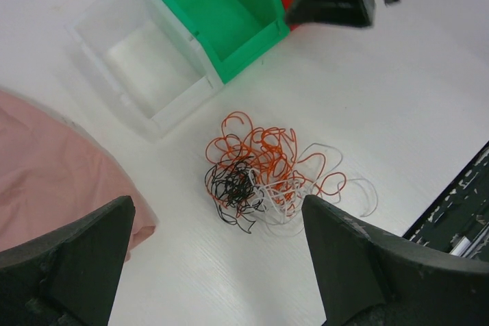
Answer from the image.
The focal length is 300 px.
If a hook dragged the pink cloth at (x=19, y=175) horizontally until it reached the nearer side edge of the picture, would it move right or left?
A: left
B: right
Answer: A
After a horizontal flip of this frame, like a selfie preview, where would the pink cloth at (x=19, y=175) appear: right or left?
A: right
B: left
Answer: A
